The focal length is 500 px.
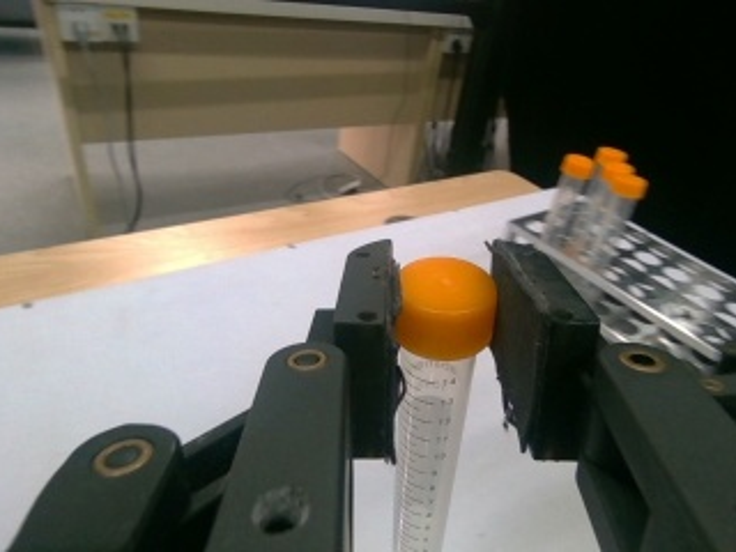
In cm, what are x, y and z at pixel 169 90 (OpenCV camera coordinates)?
(-55.5, -51.8, 141.8)

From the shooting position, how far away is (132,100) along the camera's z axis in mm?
1385

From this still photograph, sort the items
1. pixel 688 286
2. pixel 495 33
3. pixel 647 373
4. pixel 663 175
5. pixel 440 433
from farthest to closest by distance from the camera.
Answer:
pixel 495 33 → pixel 663 175 → pixel 688 286 → pixel 440 433 → pixel 647 373

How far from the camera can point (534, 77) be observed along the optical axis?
4.591 feet

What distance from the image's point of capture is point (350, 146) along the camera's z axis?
7.739 ft

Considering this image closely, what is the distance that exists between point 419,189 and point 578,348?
1.881 ft

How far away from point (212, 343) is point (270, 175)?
1911 millimetres

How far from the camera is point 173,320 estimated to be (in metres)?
0.356

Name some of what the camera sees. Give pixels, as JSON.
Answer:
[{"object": "clear graduated tube", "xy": [442, 307]}]

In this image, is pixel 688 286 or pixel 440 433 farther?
pixel 688 286

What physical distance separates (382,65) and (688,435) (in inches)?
69.41

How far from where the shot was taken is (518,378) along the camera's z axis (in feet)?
0.278

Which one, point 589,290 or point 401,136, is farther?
point 401,136

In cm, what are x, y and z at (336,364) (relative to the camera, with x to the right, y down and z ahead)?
(-0.4, 1.2, 7.0)

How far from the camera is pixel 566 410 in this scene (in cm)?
7.8

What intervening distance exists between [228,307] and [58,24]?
1.235 metres

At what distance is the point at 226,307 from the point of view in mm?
375

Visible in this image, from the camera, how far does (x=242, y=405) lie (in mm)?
303
